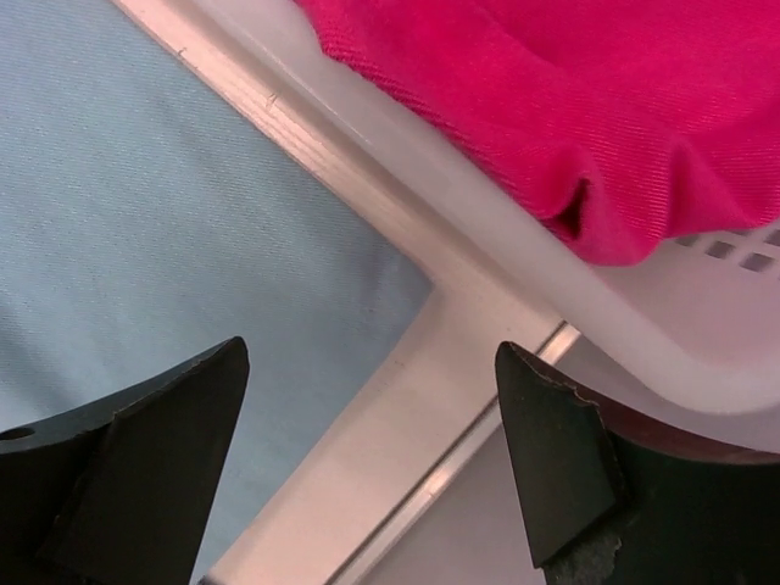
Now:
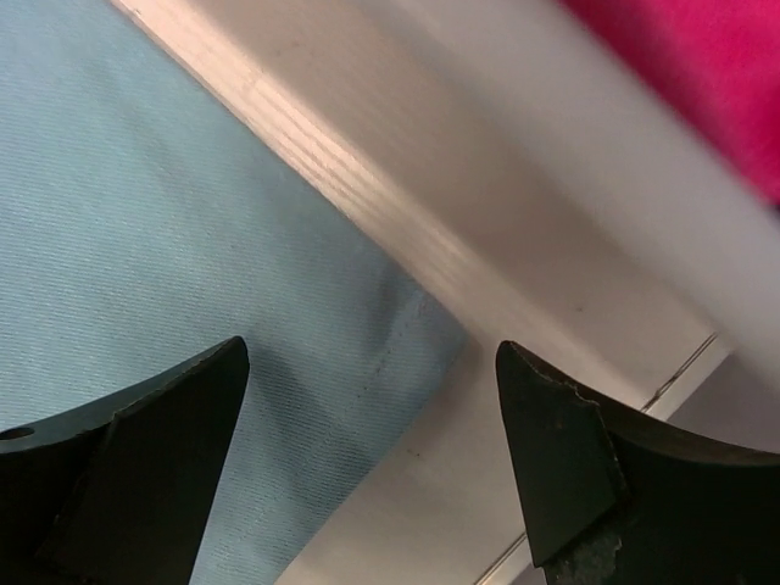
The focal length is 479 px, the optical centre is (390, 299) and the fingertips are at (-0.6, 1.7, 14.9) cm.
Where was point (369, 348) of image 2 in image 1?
[362, 295]
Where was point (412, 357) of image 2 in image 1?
[395, 302]
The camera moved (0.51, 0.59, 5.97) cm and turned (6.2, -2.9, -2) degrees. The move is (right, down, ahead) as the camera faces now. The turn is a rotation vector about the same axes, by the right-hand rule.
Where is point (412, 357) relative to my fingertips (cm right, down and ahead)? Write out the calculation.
In image 1: (395, 302)
Lens distortion: small
Corrected for the turn = (395, 302) rotated by (-6.2, 2.9, 2) degrees = (418, 355)
Disparity in x = 418 − 412 = 6 px, too small to triangulate
Estimated depth ≈ 15.8 cm
Right of the camera = (x − centre x) × depth ÷ focal length = (412 − 390) × 15.8 ÷ 479 = 0.7 cm
Down from the camera = (y − centre y) × depth ÷ focal length = (357 − 299) × 15.8 ÷ 479 = 1.9 cm
From the fingertips = (right, down, depth) − fingertips = (0.7, 1.9, 15.8) − (-0.6, 1.7, 14.9) = (1.3, 0.2, 0.9) cm
Between the fingers? yes
